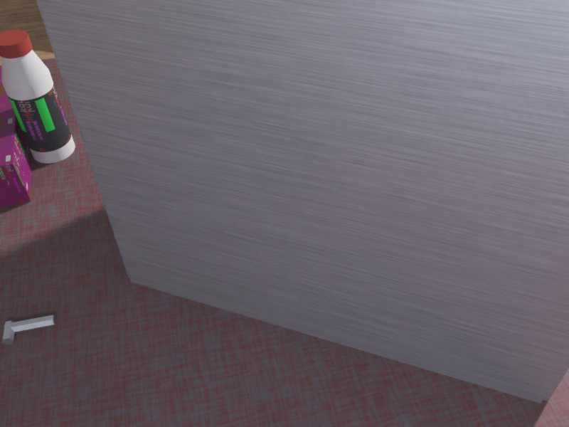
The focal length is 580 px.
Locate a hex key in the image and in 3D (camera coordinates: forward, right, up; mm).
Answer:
(25, 326), at (461, -205, -89)

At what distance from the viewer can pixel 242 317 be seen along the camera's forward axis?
47.1 centimetres

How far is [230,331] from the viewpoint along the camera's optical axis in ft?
1.51

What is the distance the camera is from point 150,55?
0.32 m

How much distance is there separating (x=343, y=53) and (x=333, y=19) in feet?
0.06

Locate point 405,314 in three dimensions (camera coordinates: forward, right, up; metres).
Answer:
(0.398, 0.083, -0.069)

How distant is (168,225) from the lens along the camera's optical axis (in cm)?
42.3

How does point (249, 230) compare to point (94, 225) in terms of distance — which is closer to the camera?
point (249, 230)

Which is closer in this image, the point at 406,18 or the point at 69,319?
the point at 406,18

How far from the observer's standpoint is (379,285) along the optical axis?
38.7 cm

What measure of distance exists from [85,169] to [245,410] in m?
0.32

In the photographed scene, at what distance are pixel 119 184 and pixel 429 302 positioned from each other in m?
0.23

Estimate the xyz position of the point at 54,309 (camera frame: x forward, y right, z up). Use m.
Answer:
(0.480, -0.190, -0.079)

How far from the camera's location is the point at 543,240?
1.030 ft

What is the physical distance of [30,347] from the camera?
0.46 m

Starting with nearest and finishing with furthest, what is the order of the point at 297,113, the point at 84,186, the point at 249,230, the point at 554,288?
the point at 297,113, the point at 554,288, the point at 249,230, the point at 84,186

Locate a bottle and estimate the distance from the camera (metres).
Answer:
(34, 99), 0.560 metres

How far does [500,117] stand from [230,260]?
223 mm

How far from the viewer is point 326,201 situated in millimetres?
350
